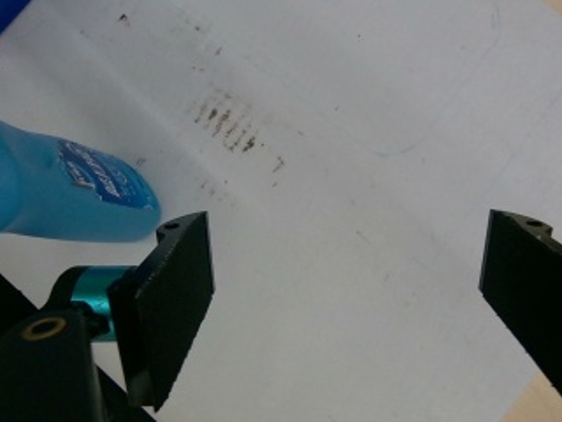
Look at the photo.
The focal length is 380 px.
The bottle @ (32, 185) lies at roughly 8.3 in from the camera.
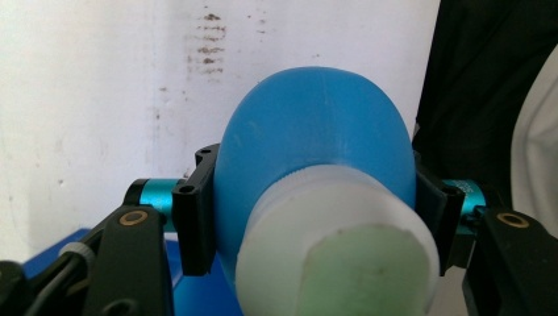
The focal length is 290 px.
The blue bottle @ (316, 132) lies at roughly 3.1 in from the camera.
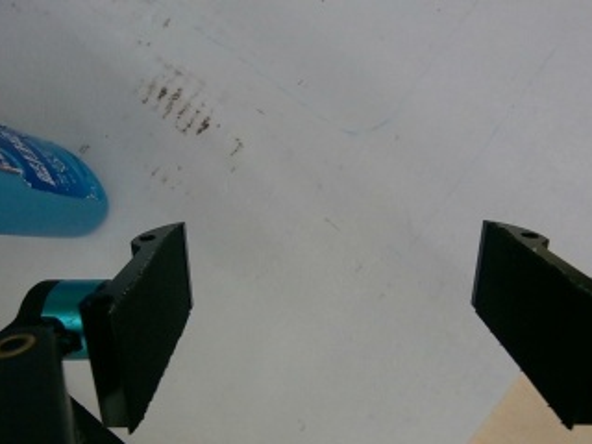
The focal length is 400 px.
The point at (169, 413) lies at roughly 12.5 in from the camera.
